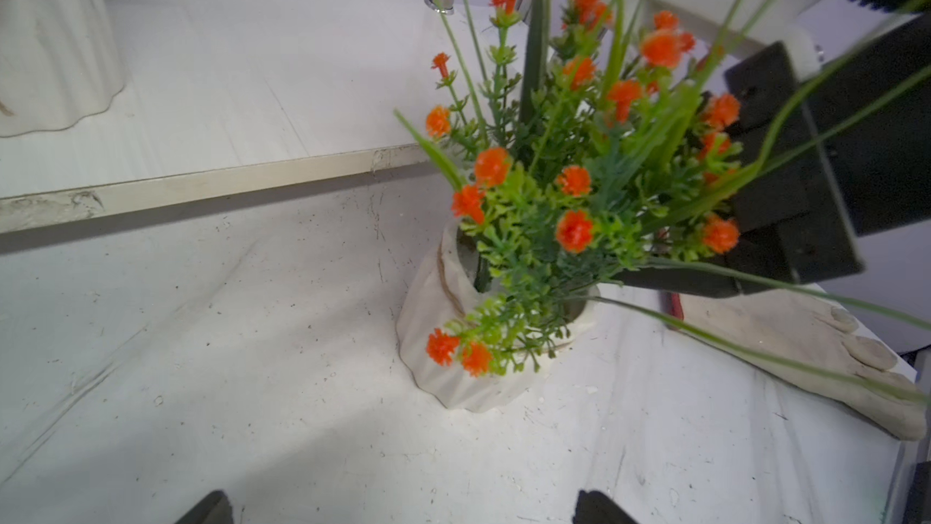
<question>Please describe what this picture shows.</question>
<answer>The picture shows an artificial-looking flowering plant in a pale, ridged pot on a scuffed white surface, with a pale glove and black mechanical equipment to the right and a raised white board behind it.</answer>
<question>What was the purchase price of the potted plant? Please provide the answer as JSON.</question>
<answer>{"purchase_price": null, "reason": "The price cannot be determined from the photo."}</answer>
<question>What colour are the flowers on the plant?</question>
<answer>The flowers are orange.</answer>
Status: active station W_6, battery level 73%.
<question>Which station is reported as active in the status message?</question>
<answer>The active station is reported as W_6.</answer>
<question>How far do I shift left or right to line up with the pale work glove near <811, 351>? Answer in a sentence.</question>
<answer>My estimate is 35.4 centimetres right.</answer>
<question>Where's the point near <463, 345> relative to you, gripper frame, all three ways? Answer in a sentence.</question>
<answer>The point near <463, 345> is 1.9 centimetres right, 1.6 centimetres up and 5.0 centimetres forward.</answer>
